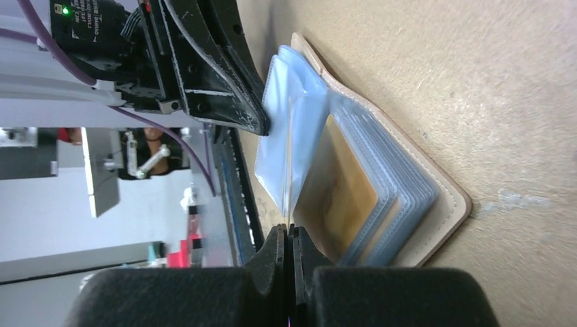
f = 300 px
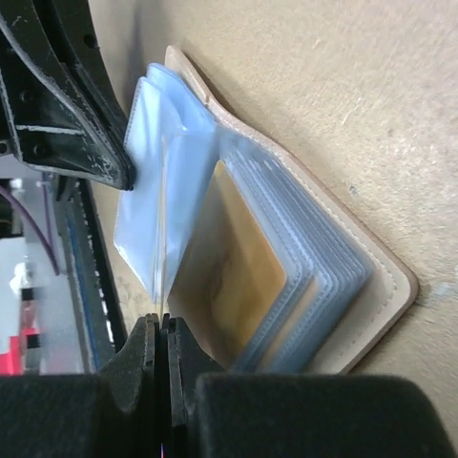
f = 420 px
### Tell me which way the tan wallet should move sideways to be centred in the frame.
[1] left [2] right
[1] left

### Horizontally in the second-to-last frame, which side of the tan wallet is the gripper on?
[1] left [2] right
[1] left

